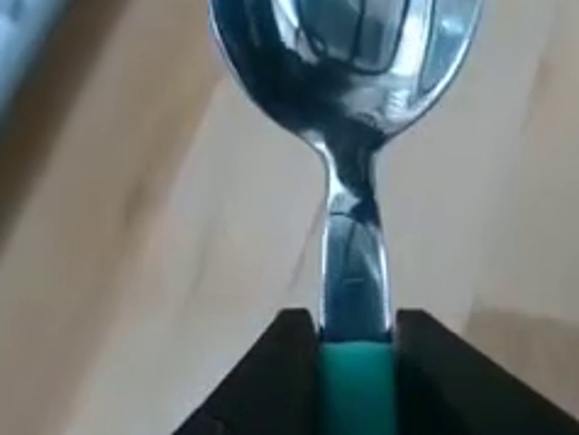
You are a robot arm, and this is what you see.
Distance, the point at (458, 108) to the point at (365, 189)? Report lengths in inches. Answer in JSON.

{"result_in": 4.2}

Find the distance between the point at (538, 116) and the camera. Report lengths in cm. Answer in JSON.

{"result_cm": 19.5}

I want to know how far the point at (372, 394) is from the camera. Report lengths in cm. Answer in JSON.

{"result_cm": 9.4}

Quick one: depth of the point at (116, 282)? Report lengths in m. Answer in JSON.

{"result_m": 0.211}

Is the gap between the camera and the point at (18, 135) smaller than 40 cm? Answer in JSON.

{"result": true}

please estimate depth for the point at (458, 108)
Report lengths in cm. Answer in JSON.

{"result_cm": 20.3}

